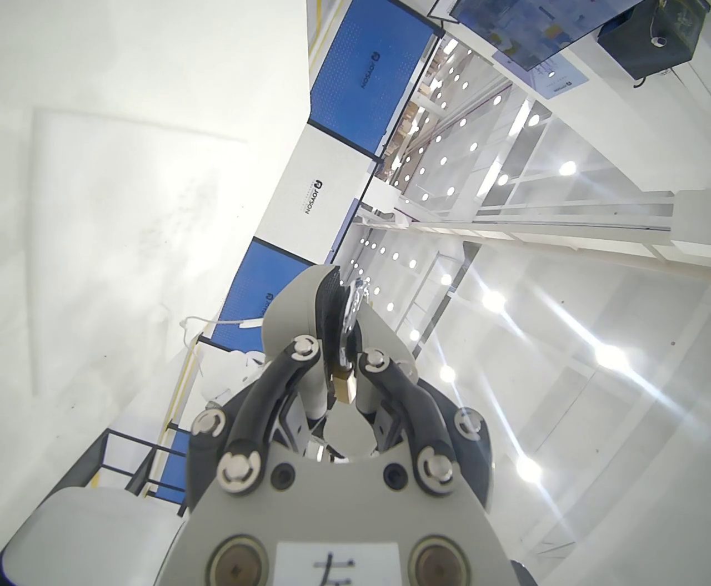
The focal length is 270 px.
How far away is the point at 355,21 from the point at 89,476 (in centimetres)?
464.0

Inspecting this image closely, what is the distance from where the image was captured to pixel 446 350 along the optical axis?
626.1 cm

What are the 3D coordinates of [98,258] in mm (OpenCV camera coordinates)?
(-175, -24, 178)

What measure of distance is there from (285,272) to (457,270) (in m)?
4.68

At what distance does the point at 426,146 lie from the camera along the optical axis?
25.105 feet

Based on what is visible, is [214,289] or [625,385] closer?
[214,289]

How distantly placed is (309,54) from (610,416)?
5967mm

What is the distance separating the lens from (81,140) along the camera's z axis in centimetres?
12.6

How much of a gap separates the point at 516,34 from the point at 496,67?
1.25 m

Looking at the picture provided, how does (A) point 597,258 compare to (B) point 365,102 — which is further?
(A) point 597,258

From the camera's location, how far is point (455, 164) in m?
6.68

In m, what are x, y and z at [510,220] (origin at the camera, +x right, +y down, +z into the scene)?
(3.378, -1.489, 5.330)

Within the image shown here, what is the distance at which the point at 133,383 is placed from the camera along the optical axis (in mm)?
354

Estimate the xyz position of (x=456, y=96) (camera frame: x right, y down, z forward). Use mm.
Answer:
(2803, -4982, 6487)

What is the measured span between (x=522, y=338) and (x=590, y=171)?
305.1 cm

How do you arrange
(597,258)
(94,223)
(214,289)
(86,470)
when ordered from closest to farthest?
(94,223) → (214,289) → (86,470) → (597,258)

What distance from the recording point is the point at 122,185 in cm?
16.9

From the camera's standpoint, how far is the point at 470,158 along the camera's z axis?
6337mm

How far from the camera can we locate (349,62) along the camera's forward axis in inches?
105.79

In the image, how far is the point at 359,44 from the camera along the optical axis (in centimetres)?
263.9

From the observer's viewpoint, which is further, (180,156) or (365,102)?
(365,102)

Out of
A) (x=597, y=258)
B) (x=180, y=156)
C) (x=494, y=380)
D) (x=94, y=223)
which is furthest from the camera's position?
(x=494, y=380)

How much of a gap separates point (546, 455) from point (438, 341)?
299.9cm
